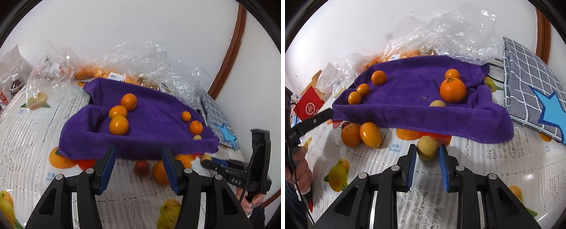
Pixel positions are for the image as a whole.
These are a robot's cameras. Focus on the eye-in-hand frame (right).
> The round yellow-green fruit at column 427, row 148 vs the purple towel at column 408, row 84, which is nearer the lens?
The round yellow-green fruit
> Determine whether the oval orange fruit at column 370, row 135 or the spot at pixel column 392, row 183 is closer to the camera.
The spot at pixel column 392, row 183
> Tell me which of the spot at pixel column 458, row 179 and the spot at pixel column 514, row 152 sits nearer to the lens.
The spot at pixel column 458, row 179
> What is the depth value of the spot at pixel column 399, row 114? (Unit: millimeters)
Approximately 144 mm
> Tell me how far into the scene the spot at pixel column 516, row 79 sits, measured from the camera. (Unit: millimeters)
Approximately 165 mm
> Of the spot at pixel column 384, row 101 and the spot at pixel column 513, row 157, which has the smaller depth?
The spot at pixel column 513, row 157
